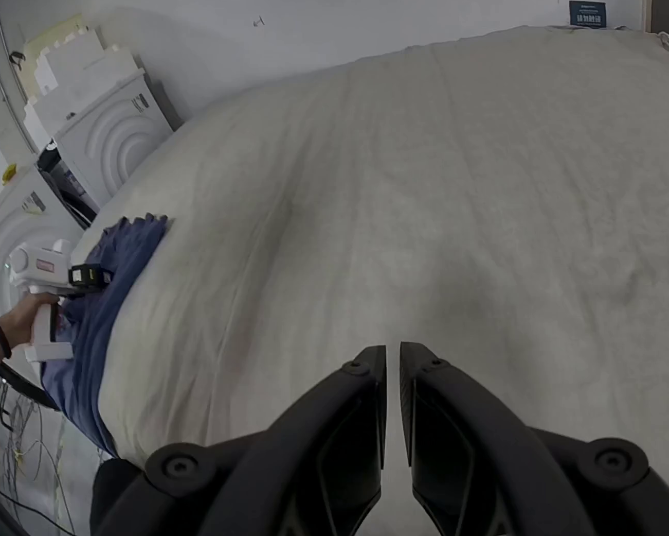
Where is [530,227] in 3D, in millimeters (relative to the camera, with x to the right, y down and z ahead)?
(187, -34, 234)

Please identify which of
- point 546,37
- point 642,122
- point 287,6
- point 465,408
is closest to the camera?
point 465,408

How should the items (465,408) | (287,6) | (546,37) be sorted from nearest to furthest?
1. (465,408)
2. (546,37)
3. (287,6)

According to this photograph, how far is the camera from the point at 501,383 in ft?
0.590

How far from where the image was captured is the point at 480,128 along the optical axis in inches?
13.63

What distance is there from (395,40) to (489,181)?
0.906m

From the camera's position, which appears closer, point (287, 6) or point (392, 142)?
point (392, 142)

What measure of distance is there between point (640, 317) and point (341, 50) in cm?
117.9

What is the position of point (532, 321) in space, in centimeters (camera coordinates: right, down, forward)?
(15.2, 4.8, 19.3)

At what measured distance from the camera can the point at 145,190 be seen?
0.693 metres

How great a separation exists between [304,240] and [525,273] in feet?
0.781

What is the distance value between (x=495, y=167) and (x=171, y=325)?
449 mm

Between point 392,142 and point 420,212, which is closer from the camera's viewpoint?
point 420,212

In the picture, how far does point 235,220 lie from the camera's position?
0.421 metres

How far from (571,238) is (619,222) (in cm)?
6.3

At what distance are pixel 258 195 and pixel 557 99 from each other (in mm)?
518

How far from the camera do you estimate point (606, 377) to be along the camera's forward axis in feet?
0.465

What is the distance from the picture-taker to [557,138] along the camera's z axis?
0.279 meters

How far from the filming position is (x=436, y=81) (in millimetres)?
495

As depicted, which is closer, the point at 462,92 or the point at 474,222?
the point at 474,222

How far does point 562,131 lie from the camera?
28.2cm

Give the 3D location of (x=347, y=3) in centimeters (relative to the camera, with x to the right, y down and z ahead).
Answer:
(-0.7, -92.1, 75.1)

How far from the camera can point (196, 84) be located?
1121 millimetres
